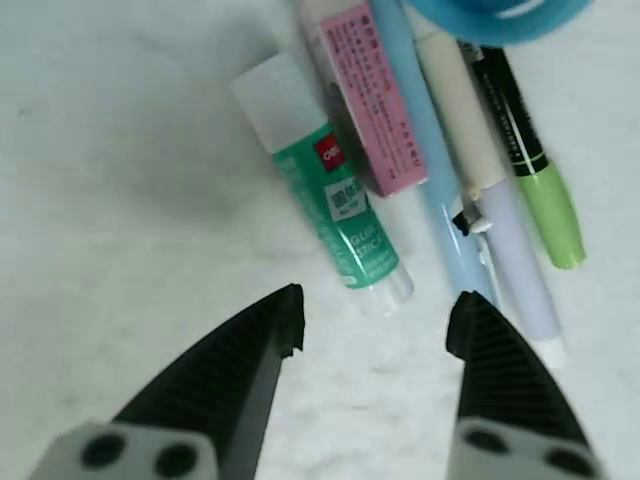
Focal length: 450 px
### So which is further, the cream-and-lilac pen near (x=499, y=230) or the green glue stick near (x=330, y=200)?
Looks like the cream-and-lilac pen.

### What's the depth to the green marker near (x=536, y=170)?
It's roughly 15.4 centimetres from the lens.

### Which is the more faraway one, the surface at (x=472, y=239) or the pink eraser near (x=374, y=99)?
The surface at (x=472, y=239).

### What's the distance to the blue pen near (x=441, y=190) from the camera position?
Around 15.1 centimetres.

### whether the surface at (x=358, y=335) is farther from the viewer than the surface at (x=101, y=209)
Yep.

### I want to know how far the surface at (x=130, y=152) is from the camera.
The camera is 13.3 centimetres from the surface at (x=130, y=152).

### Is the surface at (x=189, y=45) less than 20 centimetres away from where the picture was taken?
Yep.

